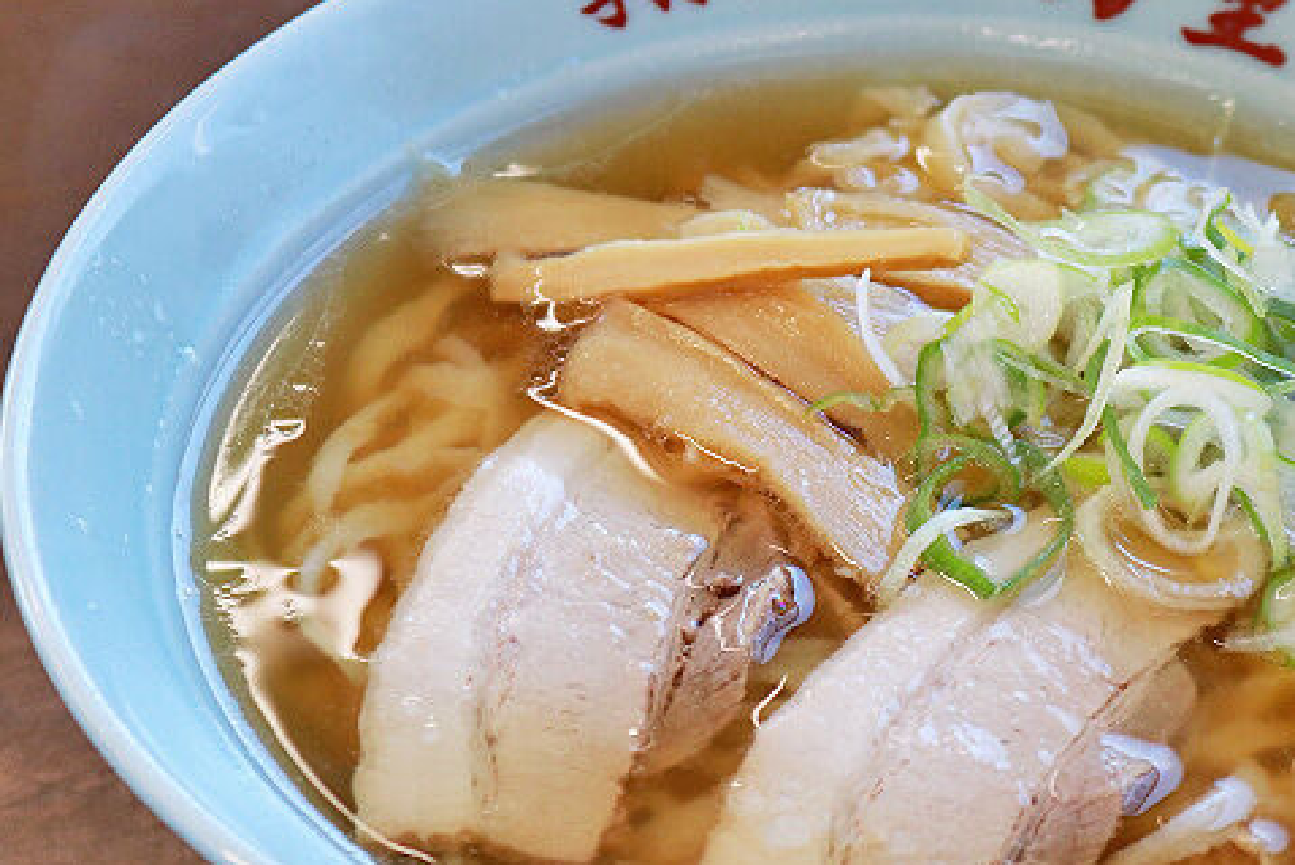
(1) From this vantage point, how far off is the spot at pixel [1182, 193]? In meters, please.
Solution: 0.372 meters.
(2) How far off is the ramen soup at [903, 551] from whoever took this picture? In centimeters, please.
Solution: 30.6 centimeters.
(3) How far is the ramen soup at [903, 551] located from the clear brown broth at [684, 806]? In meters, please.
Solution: 0.041 meters.
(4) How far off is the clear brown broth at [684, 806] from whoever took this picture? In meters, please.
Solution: 0.295 meters.
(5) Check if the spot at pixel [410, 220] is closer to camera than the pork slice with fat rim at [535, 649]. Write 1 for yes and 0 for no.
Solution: 0
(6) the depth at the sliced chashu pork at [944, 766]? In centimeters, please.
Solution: 28.5 centimeters.
